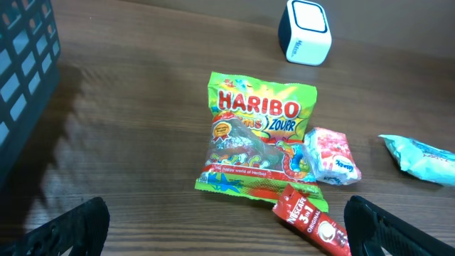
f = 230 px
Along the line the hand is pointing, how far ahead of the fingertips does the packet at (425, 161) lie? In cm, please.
17.6 centimetres
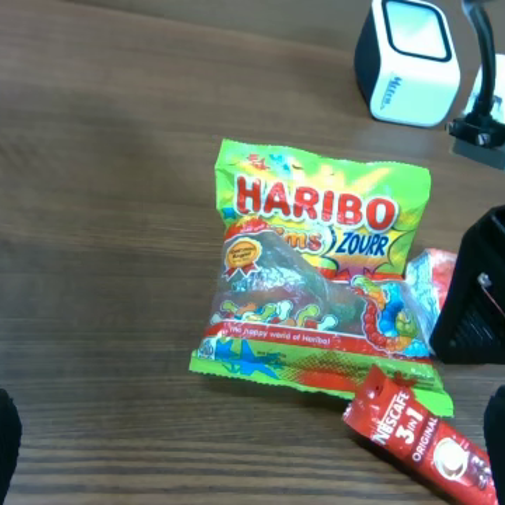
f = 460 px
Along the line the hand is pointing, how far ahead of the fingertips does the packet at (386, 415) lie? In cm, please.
9.5 centimetres
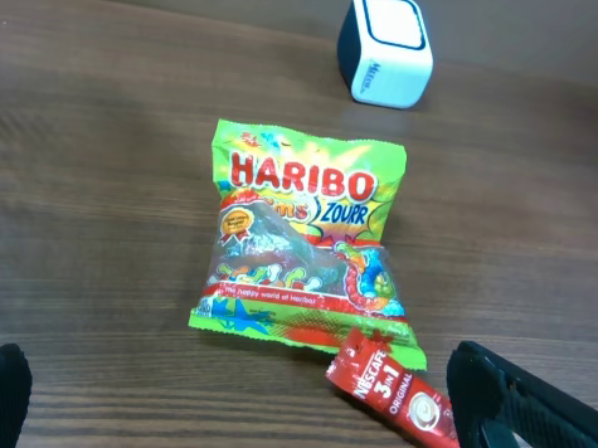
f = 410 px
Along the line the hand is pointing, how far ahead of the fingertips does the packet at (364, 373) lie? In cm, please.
9.2 centimetres
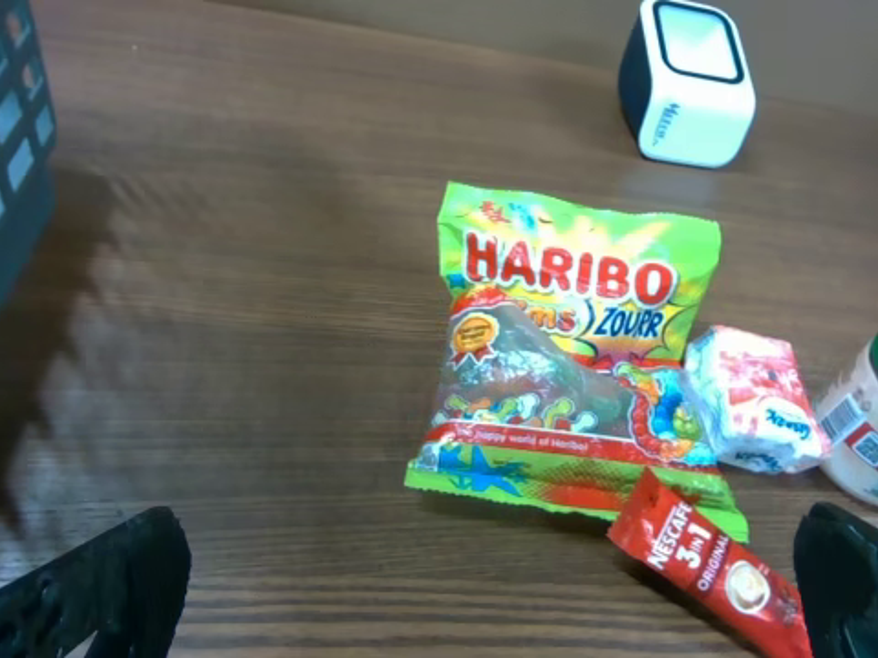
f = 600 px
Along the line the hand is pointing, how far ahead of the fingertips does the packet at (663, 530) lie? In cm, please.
10.0 centimetres
